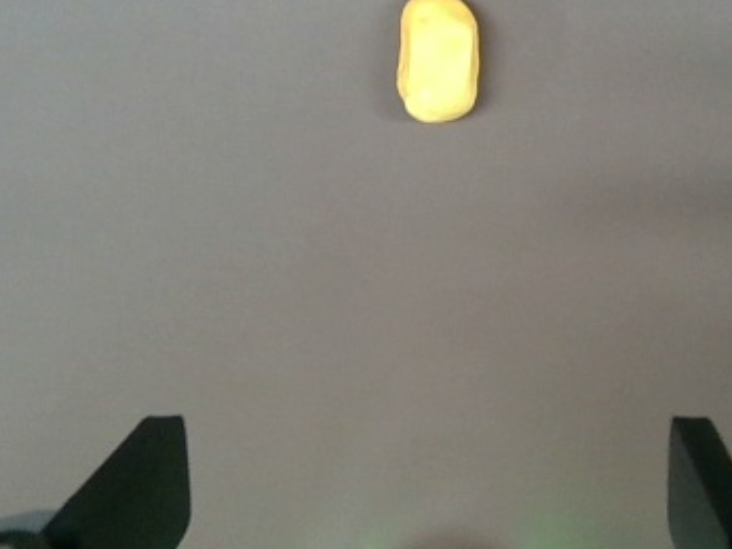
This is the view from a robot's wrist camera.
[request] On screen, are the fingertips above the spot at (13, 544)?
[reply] yes
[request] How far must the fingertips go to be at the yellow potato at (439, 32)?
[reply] ~41.6 centimetres
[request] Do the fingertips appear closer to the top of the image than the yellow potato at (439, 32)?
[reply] no
